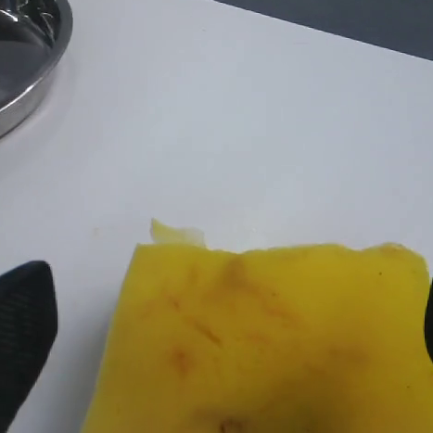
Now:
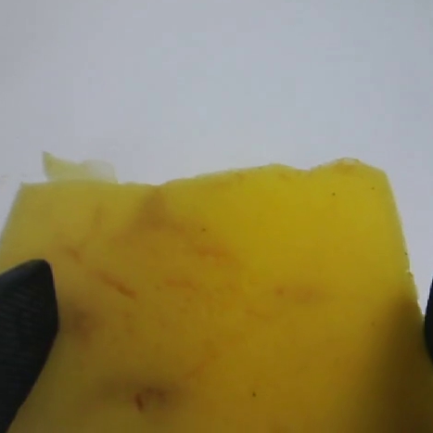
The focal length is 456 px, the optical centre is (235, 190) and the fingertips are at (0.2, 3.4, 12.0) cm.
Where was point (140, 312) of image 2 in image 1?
[223, 356]
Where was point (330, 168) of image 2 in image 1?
[378, 250]
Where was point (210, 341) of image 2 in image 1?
[277, 387]
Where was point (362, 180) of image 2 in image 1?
[404, 263]
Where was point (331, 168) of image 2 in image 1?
[379, 250]
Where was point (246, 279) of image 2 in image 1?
[306, 339]
